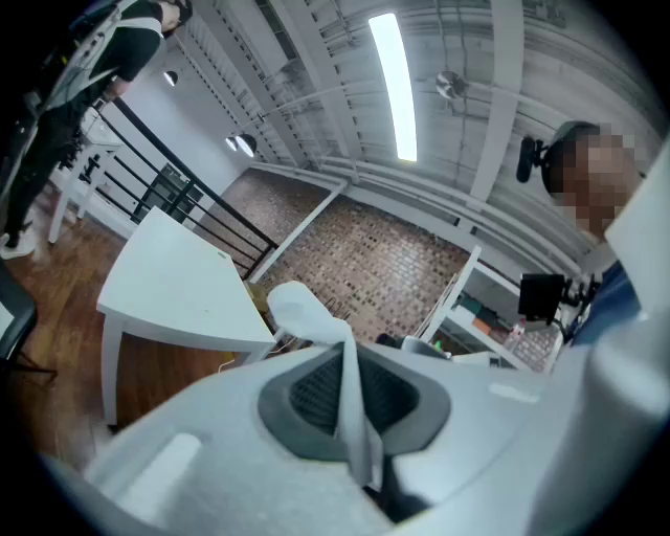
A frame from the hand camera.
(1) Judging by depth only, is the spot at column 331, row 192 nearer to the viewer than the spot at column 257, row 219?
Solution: yes
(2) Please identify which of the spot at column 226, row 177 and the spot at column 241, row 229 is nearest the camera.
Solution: the spot at column 241, row 229
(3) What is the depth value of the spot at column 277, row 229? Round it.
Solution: 9 ft
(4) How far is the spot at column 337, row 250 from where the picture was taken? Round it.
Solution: 7 ft
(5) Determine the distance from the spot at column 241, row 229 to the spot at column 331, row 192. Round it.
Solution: 7 ft
